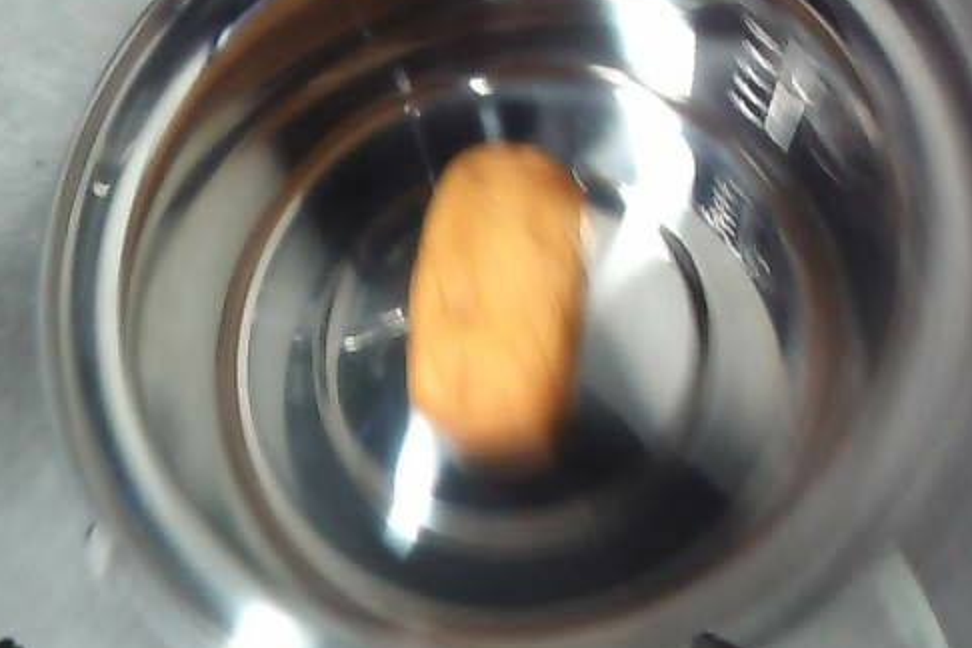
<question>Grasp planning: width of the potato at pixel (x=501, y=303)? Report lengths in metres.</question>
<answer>about 0.050 metres</answer>
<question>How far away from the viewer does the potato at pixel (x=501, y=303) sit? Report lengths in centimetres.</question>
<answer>about 25.5 centimetres</answer>
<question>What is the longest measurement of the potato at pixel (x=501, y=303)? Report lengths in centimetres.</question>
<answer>about 9.8 centimetres</answer>
